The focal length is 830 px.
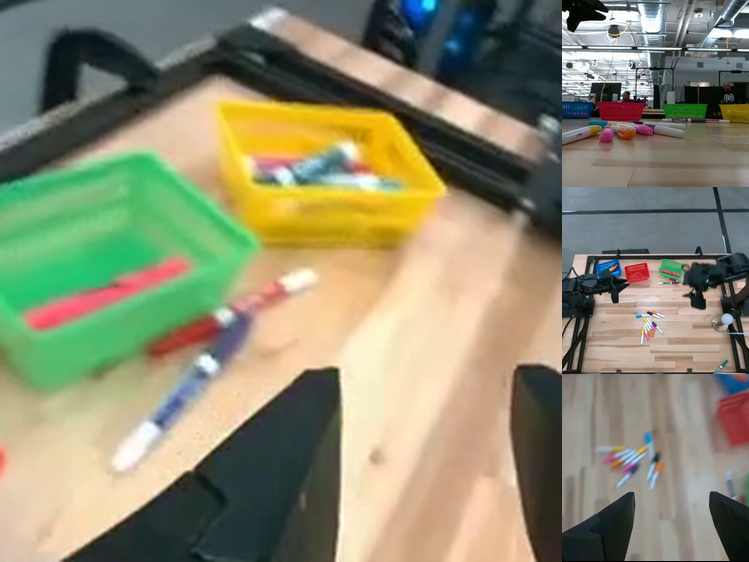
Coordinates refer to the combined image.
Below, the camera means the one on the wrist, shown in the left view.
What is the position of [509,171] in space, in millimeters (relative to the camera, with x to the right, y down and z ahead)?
(208, -99, 730)

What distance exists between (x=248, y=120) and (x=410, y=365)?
0.766ft

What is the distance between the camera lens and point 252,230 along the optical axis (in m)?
0.578

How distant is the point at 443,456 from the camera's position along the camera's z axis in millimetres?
474

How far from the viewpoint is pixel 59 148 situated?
0.602 meters

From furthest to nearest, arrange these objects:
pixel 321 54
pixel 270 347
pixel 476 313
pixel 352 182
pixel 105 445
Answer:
1. pixel 321 54
2. pixel 352 182
3. pixel 476 313
4. pixel 270 347
5. pixel 105 445

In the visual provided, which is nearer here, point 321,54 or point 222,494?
point 222,494

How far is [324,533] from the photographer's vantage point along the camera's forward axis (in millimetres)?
88

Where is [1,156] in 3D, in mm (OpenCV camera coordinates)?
(-187, -84, 572)

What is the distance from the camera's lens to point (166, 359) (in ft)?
1.589

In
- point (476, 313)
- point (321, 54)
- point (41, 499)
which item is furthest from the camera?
point (321, 54)

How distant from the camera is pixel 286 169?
622mm

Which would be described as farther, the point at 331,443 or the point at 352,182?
the point at 352,182

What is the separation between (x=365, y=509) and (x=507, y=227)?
1.101 feet

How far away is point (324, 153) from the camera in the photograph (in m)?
0.642

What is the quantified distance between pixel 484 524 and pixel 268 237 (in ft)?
0.806

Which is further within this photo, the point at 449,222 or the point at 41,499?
the point at 449,222

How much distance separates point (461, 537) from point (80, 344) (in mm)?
224

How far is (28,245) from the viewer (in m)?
0.505

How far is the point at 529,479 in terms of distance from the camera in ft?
0.315

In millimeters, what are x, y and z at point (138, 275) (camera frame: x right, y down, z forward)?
(-85, -3, 510)

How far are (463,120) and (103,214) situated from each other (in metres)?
0.424

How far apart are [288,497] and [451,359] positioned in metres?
0.483
